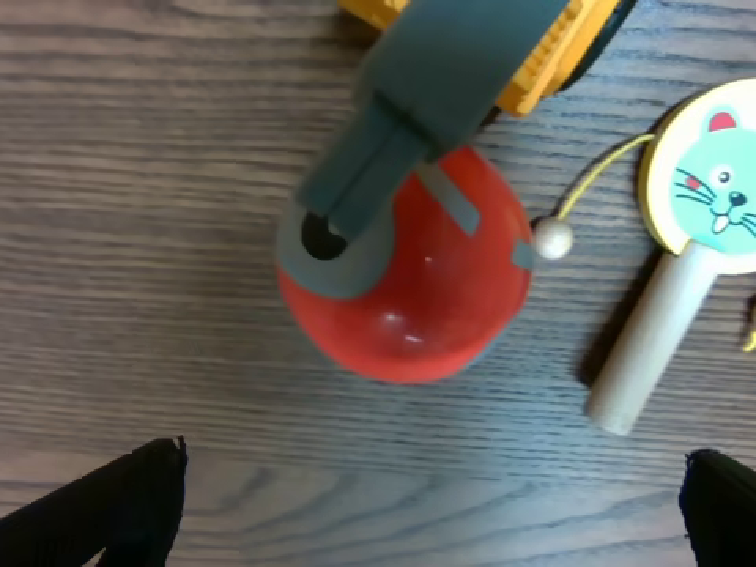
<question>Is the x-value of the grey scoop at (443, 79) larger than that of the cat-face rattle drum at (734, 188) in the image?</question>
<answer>no</answer>
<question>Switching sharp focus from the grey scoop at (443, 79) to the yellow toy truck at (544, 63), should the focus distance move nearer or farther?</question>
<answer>farther</answer>
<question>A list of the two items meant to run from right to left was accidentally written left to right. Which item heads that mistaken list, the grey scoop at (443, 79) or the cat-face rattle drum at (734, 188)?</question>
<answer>the grey scoop</answer>
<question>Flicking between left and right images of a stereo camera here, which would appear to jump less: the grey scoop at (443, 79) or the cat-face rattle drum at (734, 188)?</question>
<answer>the cat-face rattle drum</answer>
